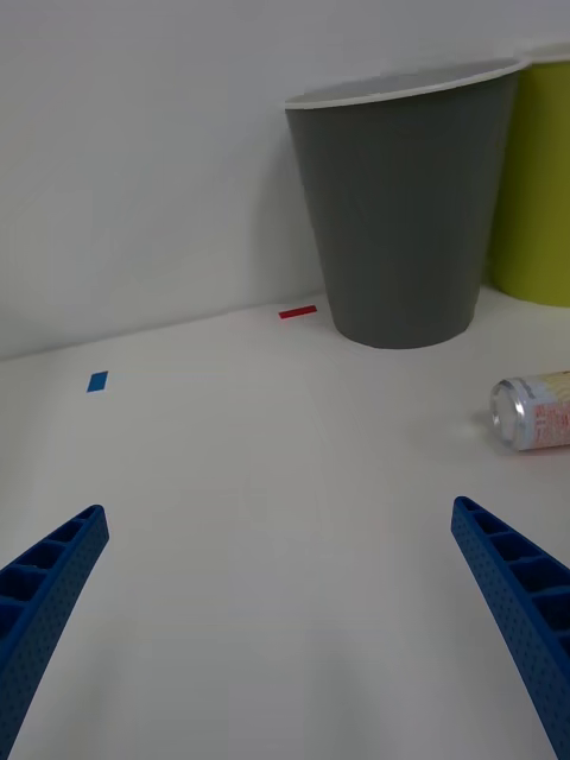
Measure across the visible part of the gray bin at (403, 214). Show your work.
Real span: about 27.9 cm
Edge pixels: (404, 72), (461, 333)
Apparent span = sqrt((461 - 404)^2 + (333 - 72)^2) = 267 px
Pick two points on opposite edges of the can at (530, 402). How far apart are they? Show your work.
Real span: about 5.2 cm
Edge pixels: (527, 376), (536, 450)
Apparent span = sqrt((536 - 527)^2 + (450 - 376)^2) = 75 px
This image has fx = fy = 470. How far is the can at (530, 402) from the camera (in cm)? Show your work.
Distance from the camera = focal length * real span / apparent span = 470 * 5.2 / 75 = 32.6 cm
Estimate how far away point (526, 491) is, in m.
0.316
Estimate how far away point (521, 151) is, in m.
0.433
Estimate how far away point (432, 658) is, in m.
0.239
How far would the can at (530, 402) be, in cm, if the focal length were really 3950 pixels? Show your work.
Distance from the camera = focal length * real span / apparent span = 3950 * 5.2 / 75 = 273.9 cm
